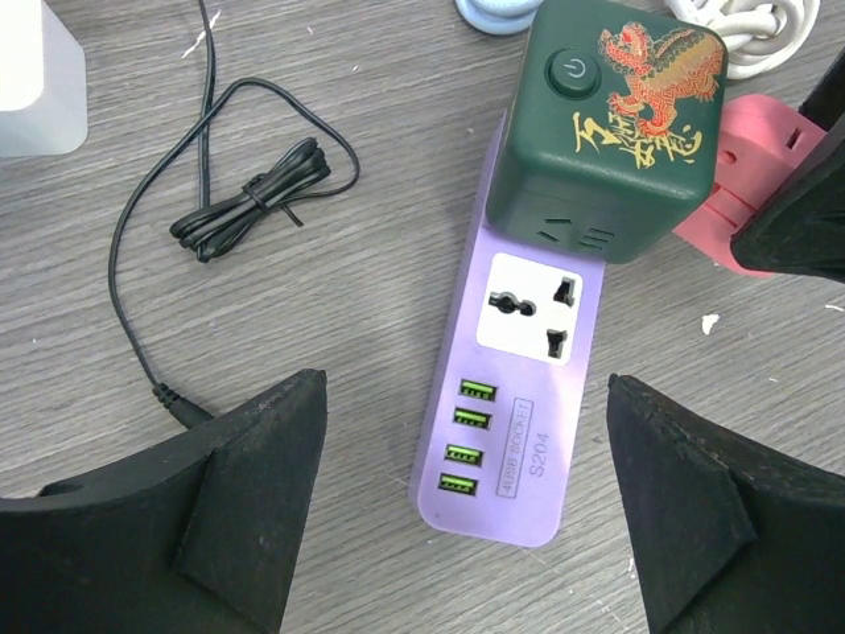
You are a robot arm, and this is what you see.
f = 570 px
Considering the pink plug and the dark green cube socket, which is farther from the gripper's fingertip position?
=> The pink plug.
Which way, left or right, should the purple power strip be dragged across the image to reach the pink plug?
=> Right.
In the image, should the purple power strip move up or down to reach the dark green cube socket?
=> Up.
